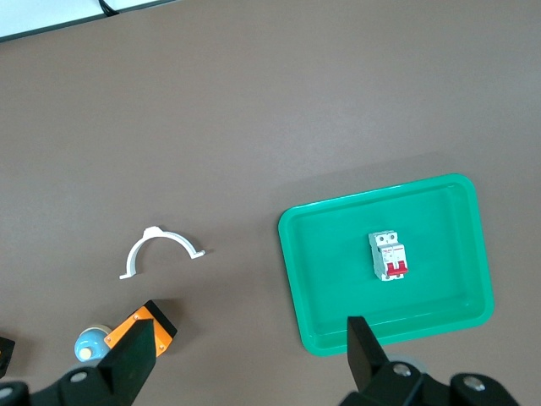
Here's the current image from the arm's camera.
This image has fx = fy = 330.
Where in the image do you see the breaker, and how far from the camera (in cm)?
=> column 388, row 256, 51.2 centimeters
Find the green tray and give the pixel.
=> column 338, row 288
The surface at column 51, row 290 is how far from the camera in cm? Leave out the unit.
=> 58.3
